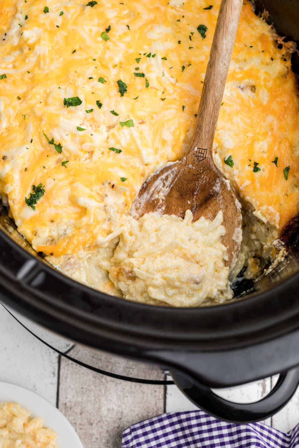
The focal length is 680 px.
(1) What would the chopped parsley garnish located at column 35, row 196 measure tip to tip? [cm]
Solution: It's 1.6 cm long.
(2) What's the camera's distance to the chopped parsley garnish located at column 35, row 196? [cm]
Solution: About 41.3 cm.
